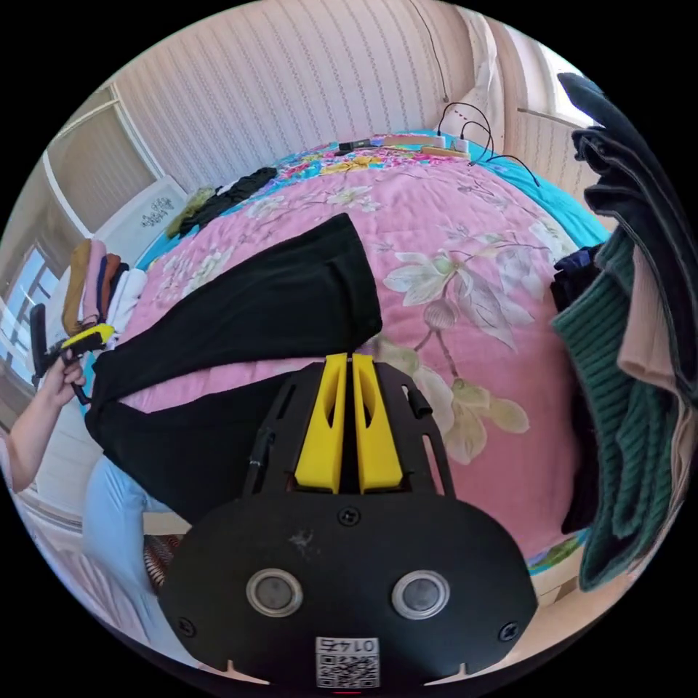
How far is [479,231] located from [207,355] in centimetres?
45.8

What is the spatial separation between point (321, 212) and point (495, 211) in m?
0.360

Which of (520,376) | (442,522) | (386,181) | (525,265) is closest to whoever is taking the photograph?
(442,522)

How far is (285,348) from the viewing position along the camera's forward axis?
0.220m

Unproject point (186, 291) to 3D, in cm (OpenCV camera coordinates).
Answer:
(-43.5, -17.4, 42.1)

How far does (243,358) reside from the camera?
0.756 ft

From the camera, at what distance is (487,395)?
0.148 m

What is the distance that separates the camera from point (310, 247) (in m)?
0.304

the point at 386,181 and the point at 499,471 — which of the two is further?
the point at 386,181

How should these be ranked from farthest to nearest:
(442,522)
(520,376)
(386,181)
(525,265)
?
(386,181), (525,265), (520,376), (442,522)

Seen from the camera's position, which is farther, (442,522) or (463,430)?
(463,430)

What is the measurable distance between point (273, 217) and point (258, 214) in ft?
0.319

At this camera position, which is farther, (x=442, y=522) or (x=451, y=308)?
(x=451, y=308)

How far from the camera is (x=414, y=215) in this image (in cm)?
30.4

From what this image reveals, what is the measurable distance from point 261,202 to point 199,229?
1.378 feet

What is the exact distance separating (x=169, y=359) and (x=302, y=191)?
0.562 m

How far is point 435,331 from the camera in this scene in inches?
7.57

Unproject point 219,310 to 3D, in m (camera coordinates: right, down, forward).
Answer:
(-0.214, -0.075, 0.289)

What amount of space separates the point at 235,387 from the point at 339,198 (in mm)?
454

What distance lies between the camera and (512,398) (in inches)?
5.51

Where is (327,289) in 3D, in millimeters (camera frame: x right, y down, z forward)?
(-29, -85, 250)

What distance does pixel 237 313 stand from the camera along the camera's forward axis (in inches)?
10.70

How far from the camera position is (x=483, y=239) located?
23.9 centimetres
